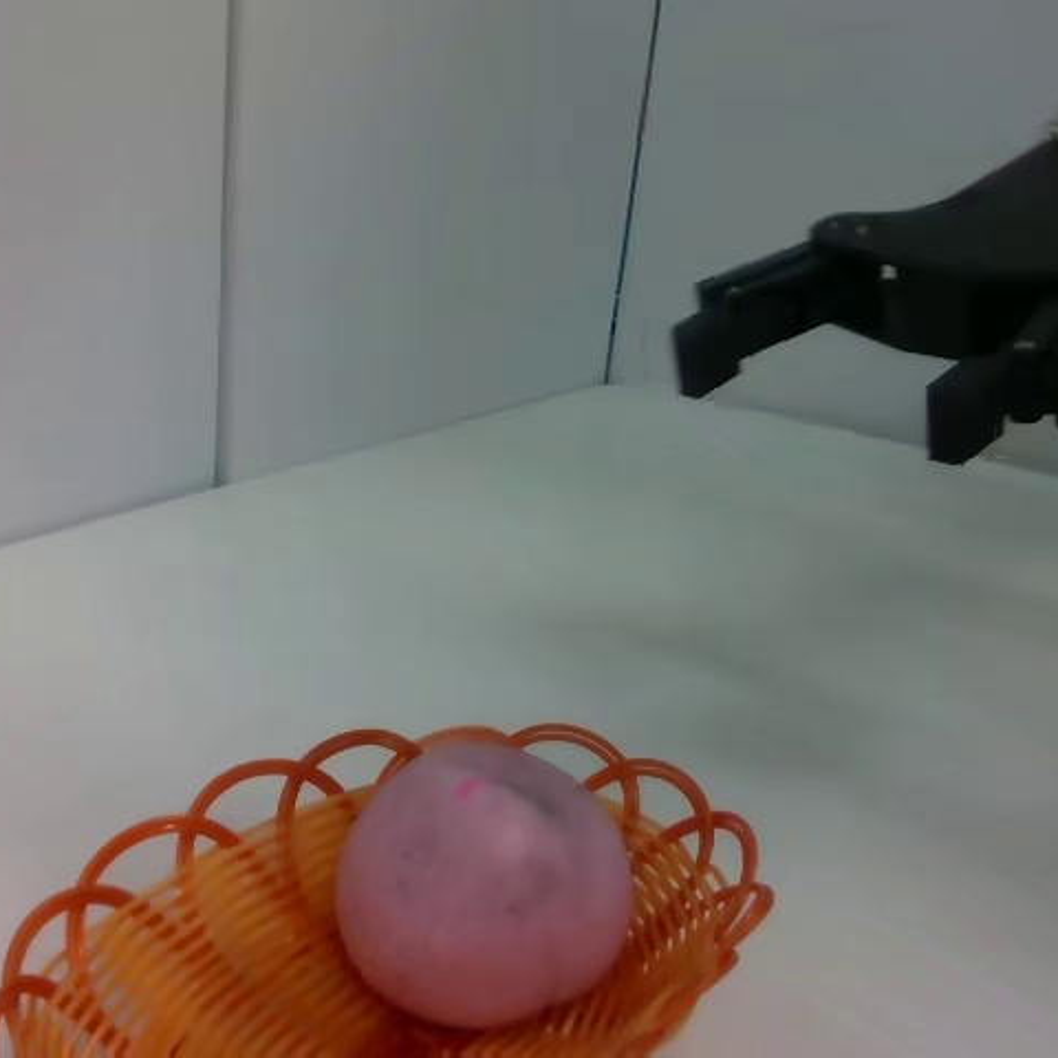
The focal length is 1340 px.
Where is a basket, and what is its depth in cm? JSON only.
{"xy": [221, 964], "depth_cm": 28.3}
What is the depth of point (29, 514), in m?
0.549
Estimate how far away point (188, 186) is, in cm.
56.5
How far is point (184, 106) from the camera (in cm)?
55.0
